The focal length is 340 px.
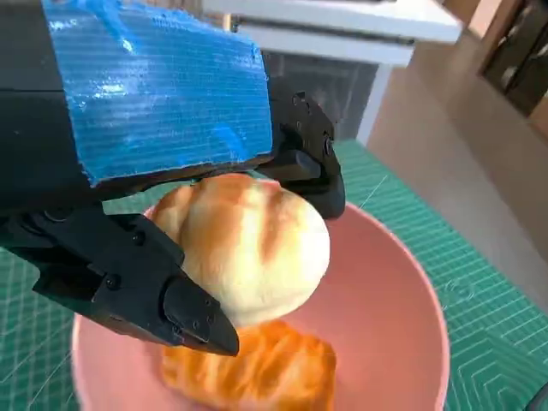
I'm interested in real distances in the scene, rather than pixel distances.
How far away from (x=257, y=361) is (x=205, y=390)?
31 mm

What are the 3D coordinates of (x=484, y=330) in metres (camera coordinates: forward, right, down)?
(0.287, 0.182, 0.106)

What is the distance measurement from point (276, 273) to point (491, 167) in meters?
1.968

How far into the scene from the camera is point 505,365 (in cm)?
26.4

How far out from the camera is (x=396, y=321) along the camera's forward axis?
8.35 inches

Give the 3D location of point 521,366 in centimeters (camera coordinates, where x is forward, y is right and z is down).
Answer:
(26.4, 19.8, 12.6)

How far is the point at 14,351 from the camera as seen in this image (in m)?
0.234

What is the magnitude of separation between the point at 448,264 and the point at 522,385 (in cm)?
11.7

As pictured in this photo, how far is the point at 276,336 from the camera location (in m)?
0.202

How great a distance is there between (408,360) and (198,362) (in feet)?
0.390

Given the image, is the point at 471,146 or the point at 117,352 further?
the point at 471,146

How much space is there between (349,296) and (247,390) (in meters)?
0.103

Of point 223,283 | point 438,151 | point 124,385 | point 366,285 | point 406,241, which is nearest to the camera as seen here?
point 223,283

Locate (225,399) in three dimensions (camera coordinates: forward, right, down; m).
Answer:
(0.176, -0.025, 0.101)

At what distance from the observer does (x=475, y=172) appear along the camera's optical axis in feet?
5.450

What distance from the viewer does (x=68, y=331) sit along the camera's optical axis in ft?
0.815

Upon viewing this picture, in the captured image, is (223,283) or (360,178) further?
(360,178)

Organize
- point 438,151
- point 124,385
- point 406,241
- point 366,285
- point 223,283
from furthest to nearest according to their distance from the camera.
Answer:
point 438,151 > point 406,241 > point 366,285 > point 124,385 > point 223,283

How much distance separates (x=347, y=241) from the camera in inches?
9.63

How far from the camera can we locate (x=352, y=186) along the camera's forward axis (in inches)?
16.58

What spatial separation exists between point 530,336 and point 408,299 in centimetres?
16.3

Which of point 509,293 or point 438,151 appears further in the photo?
point 438,151

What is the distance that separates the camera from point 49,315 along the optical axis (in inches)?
10.07
